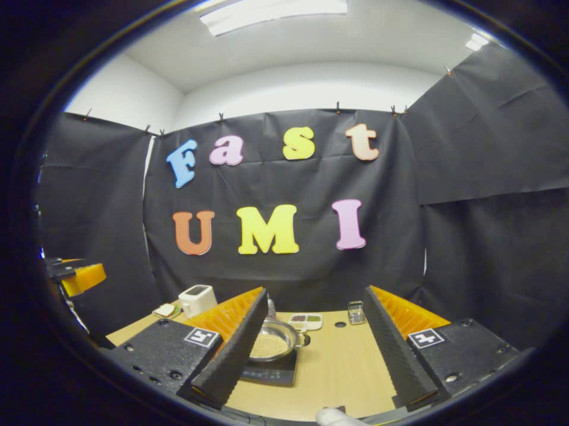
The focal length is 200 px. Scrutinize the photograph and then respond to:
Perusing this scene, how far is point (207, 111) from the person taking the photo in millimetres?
1384

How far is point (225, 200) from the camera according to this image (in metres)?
1.157

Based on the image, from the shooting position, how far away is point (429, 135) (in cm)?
75.6

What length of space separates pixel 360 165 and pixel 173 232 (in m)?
1.323

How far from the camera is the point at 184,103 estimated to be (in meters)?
1.493

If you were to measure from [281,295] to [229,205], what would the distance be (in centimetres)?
68.5

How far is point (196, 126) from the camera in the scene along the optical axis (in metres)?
1.308

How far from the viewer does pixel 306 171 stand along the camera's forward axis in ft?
3.692

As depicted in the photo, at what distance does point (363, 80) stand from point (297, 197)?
1367 millimetres

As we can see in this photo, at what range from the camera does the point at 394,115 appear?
3.406 feet

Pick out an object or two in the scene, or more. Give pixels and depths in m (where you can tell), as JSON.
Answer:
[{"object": "seasoning tray", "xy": [306, 320], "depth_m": 0.787}, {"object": "cooktop", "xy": [267, 374]}]

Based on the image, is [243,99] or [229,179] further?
[243,99]

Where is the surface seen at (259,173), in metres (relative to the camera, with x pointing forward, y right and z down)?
(1.172, -0.158, -0.277)

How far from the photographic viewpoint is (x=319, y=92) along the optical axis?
1.224 metres

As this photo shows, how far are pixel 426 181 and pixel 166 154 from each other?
187.5 centimetres

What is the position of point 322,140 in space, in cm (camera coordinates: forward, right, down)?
(113.5, 23.0, -53.1)

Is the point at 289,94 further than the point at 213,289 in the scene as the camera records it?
Yes

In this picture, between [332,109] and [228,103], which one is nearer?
[332,109]
